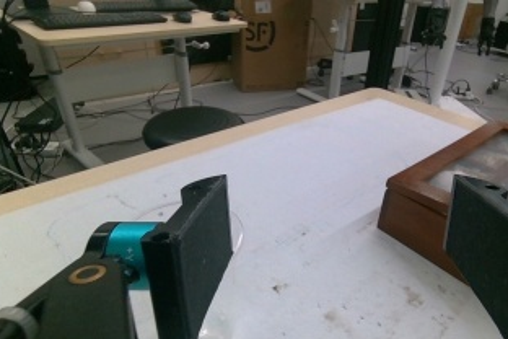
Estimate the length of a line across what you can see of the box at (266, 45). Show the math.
Physical size ~ 54.2 cm
Opposite edges: (232, 45), (306, 45)
Size in pixels = 306 - 232 = 74 px
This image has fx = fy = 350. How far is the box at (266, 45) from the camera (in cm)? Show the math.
Depth = focal length * physical size / size in pixels = 350 * 54.2 / 74 = 256.4 cm
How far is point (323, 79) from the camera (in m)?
2.943
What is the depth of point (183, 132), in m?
1.047
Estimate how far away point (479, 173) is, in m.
0.390
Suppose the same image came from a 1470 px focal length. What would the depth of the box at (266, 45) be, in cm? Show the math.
Depth = focal length * physical size / size in pixels = 1470 * 54.2 / 74 = 1076.7 cm
